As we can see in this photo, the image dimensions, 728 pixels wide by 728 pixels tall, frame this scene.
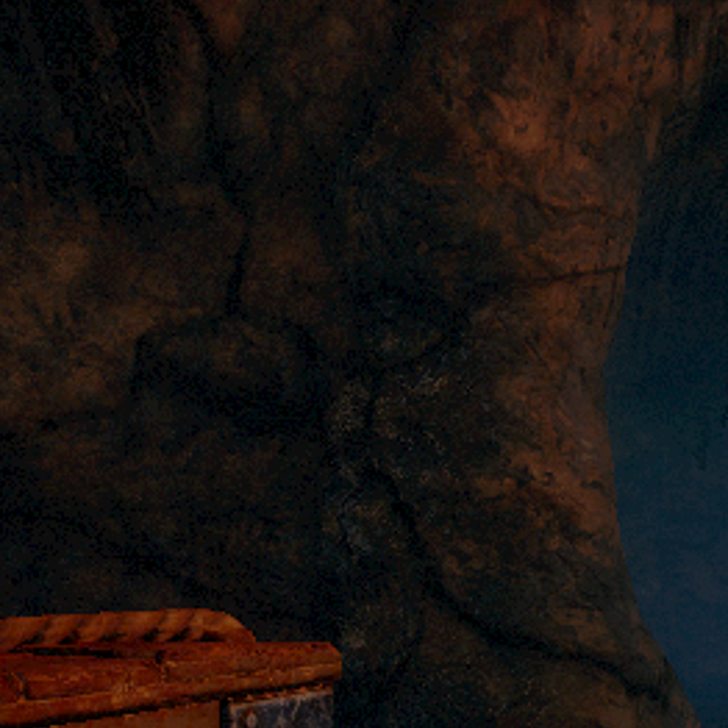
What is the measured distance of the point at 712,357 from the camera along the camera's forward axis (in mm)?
13409

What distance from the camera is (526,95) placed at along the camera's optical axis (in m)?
4.94

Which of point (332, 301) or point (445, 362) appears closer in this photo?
point (445, 362)

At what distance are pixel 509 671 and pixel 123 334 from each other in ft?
9.03

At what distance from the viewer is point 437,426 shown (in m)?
4.96

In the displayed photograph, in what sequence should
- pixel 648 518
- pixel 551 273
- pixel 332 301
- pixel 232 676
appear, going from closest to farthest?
pixel 232 676 < pixel 551 273 < pixel 332 301 < pixel 648 518

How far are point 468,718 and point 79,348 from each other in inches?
112

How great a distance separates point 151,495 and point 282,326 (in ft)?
4.15

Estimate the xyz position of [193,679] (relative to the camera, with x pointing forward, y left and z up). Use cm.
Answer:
(103, 21, -38)

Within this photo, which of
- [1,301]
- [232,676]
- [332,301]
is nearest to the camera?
[232,676]

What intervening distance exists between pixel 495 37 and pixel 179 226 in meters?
1.94

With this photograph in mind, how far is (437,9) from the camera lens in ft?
16.3

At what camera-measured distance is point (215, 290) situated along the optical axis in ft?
17.2

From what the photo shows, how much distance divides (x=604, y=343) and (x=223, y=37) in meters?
2.67

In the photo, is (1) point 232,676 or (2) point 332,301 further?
(2) point 332,301

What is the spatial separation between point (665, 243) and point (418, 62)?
5.00 metres

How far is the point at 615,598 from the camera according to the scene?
476cm

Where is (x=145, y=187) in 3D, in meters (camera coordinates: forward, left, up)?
(4.76, 1.16, 0.91)

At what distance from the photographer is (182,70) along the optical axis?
14.7ft

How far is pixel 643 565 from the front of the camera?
46.9 feet

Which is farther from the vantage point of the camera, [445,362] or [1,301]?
[445,362]

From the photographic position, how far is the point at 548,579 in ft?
15.4

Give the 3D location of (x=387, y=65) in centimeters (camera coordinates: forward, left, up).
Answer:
(513, -12, 163)
